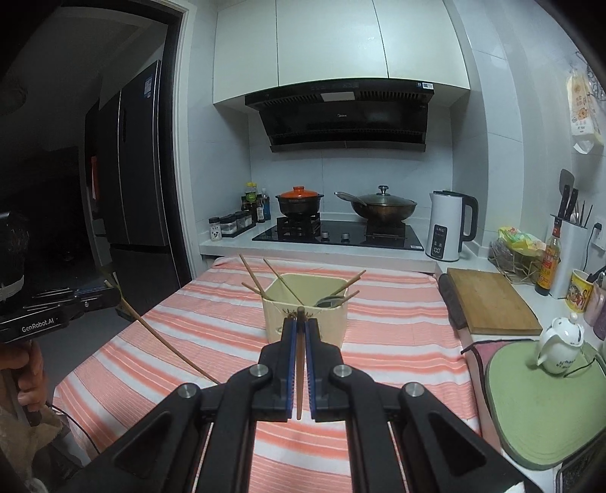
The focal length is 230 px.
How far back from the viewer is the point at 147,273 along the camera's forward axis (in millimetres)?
1209

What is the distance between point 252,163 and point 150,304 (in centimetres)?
116.4

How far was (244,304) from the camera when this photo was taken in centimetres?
65.1

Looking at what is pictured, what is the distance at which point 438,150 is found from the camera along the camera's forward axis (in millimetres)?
1040

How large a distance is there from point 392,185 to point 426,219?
28.1 centimetres

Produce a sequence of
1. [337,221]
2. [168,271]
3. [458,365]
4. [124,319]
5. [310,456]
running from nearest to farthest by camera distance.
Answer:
1. [310,456]
2. [458,365]
3. [168,271]
4. [337,221]
5. [124,319]

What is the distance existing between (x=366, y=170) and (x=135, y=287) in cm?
170.5

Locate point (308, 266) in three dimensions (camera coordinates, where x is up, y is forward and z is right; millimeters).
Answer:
(-15, 854, 34)

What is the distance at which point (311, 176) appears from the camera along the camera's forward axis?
1347 mm

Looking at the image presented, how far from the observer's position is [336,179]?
4.286ft

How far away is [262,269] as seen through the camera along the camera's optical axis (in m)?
0.867

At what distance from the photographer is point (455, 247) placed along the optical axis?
693 millimetres

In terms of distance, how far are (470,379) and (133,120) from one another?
169.8 cm

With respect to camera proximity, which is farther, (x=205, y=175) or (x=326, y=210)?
(x=326, y=210)

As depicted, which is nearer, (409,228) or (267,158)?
(409,228)

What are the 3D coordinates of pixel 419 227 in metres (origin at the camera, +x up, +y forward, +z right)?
(0.188, 1.144, 0.660)

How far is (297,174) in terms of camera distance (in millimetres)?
1367
